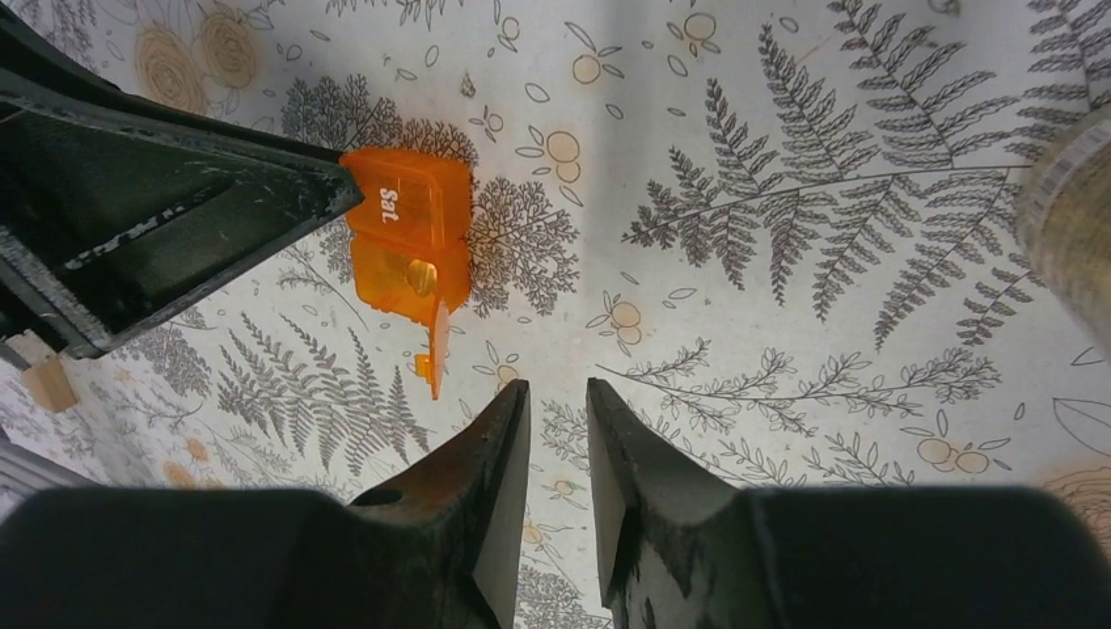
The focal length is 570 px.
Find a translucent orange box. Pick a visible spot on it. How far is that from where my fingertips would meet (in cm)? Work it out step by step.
Where the fingertips would meet: pixel (557, 390), depth ≈ 14.9 cm
Translucent orange box: pixel (410, 222), depth ≈ 18.7 cm
Forward = object depth − fingertip depth = 18.7 − 14.9 = 3.8 cm
Right of the fingertips ≈ -4.9 cm
Down from the fingertips ≈ -5.1 cm
Straight-line distance = √(forward² + right² + down²) = √(3.8² + (-4.9)² + (-5.1)²) = 8.0 cm
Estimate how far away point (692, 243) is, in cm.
17.6
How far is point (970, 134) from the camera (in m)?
0.136
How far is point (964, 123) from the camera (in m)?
0.135
